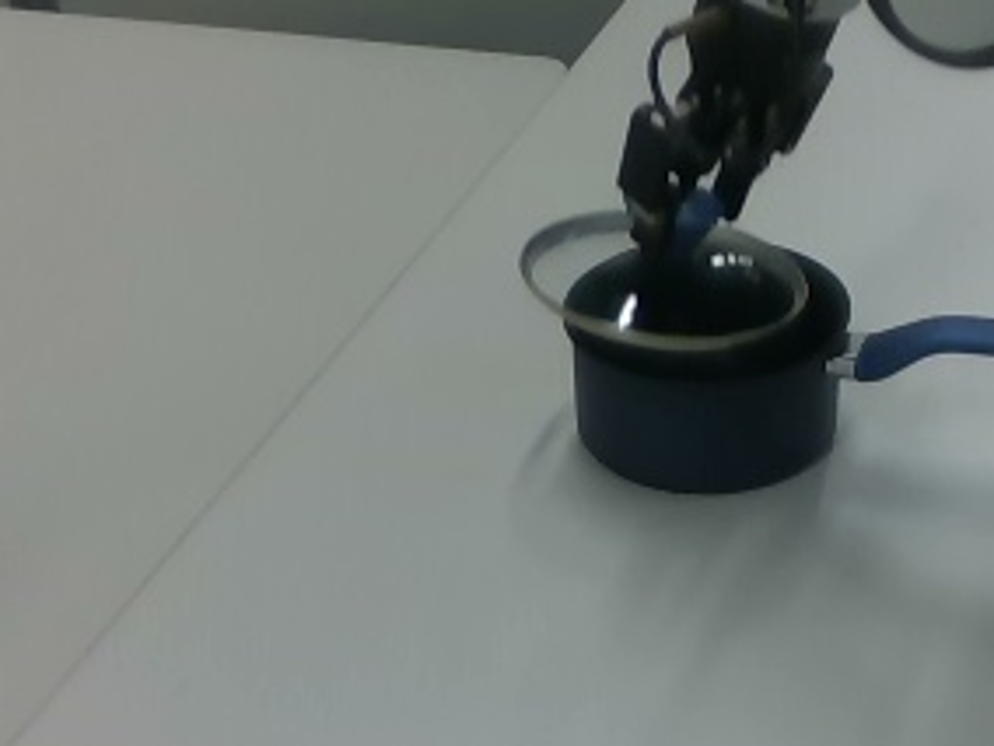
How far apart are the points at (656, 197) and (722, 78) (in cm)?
7.6
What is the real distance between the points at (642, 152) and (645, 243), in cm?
7.3
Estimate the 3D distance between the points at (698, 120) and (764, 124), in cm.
5.5
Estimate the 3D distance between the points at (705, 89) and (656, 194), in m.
0.063
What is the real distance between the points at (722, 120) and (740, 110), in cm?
1.1
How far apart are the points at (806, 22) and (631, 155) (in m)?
0.118
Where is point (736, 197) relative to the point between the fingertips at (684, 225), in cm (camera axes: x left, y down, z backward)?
-3.1, -1.7, -0.3
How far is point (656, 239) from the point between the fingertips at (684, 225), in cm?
3.8
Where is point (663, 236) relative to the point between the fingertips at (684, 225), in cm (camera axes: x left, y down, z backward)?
1.4, 1.1, 3.5
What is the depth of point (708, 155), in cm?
115.7
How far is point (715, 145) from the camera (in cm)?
115.4
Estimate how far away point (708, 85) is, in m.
1.125
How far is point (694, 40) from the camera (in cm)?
112.4
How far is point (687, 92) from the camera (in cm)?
113.8
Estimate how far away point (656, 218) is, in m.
1.188
